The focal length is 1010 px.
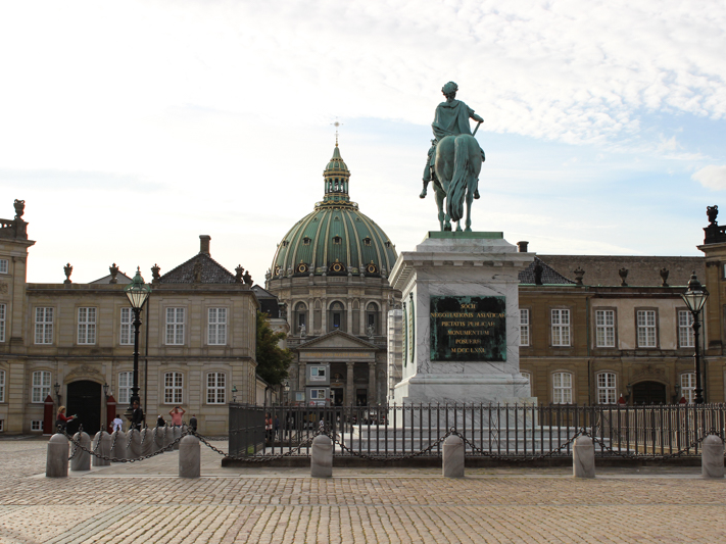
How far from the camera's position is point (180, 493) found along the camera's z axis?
610 inches

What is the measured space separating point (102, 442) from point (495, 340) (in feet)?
28.5

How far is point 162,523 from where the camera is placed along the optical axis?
12207mm

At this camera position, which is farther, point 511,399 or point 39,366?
point 39,366

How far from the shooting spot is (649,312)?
203 feet

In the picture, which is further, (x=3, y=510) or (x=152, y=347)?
(x=152, y=347)

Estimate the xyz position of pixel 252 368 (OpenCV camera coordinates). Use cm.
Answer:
(-694, 610, 6349)

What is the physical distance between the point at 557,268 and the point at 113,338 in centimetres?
3259

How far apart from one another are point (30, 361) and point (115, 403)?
565cm

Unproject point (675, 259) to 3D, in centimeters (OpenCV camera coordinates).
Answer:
(2359, -92, 7622)

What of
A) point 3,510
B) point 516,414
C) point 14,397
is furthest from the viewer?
point 14,397

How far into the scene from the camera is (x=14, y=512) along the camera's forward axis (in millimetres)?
13227

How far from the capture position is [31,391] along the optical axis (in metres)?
56.4

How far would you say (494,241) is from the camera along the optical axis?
2227cm

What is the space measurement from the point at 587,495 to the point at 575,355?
4674cm

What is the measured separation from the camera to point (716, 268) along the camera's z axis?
183 ft

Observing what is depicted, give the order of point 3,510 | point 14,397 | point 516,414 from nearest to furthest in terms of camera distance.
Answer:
point 3,510
point 516,414
point 14,397

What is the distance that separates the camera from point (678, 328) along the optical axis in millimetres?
61654

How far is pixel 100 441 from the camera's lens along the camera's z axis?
2165cm

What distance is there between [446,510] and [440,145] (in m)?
11.6

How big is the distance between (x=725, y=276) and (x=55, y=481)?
45548mm

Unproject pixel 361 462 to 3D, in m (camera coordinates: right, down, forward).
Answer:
(-0.02, 3.75, 19.81)

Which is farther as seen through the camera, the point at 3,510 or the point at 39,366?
the point at 39,366
